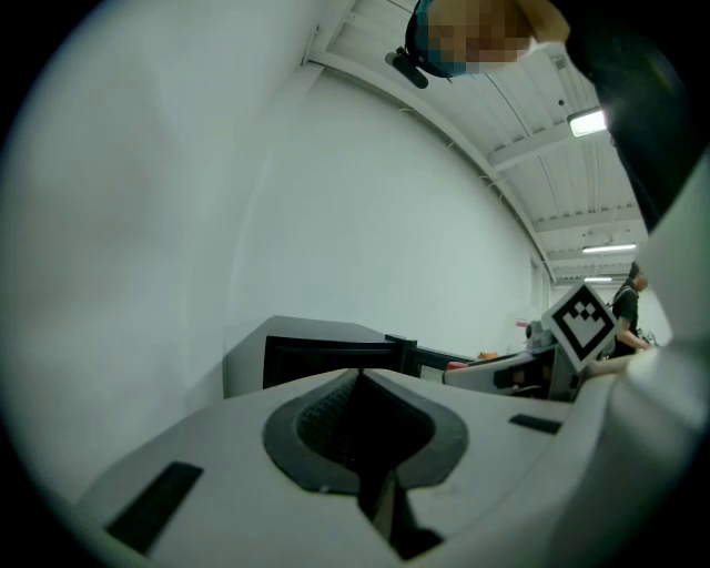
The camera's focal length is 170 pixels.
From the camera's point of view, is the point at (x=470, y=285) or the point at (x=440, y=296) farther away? The point at (x=470, y=285) is deeper.
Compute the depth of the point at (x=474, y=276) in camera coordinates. The depth is 119.9 cm.
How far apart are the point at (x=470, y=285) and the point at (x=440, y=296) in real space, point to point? roughly 39.5 cm
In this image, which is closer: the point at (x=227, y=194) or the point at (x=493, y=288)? Closer: the point at (x=227, y=194)
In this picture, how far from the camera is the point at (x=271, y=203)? About 60.4 cm.
